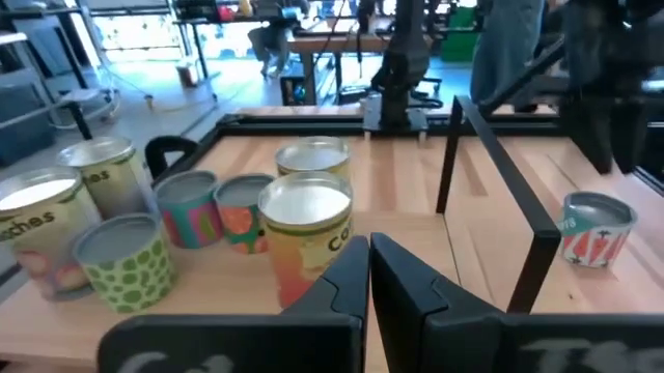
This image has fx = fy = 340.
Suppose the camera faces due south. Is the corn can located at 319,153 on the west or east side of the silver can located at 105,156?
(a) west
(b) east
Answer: (a)
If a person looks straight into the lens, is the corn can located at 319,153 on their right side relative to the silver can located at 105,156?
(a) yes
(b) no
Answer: (b)
